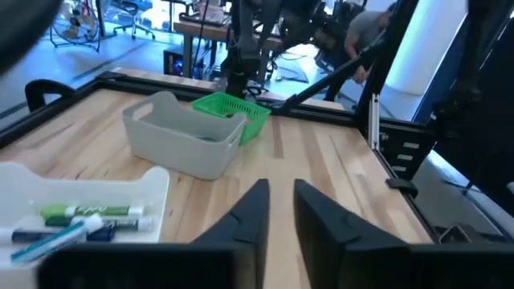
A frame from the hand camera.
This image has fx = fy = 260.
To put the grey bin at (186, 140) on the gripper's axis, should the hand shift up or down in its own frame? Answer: down
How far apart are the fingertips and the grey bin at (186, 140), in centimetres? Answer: 32.6 centimetres
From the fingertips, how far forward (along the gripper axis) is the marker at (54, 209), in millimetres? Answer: 183 millimetres
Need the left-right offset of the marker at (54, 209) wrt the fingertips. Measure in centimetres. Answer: left: 27.1 centimetres
